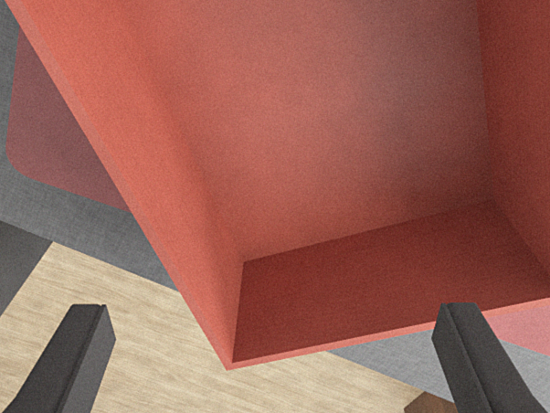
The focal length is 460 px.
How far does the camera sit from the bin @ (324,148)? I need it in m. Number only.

0.266

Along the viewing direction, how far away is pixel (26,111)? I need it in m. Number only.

0.260

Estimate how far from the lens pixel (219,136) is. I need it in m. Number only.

0.263

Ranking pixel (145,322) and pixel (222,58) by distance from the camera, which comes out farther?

pixel (145,322)

